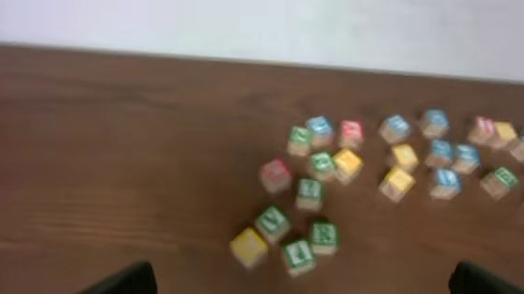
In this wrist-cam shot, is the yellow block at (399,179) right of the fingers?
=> yep
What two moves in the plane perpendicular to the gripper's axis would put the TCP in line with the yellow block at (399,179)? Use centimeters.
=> 13.7cm right / 12.7cm down
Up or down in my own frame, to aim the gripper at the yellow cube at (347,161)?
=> down
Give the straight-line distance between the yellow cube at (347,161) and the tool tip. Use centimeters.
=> 34.5cm
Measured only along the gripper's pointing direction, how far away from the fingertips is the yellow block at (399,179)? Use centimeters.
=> 30.5cm
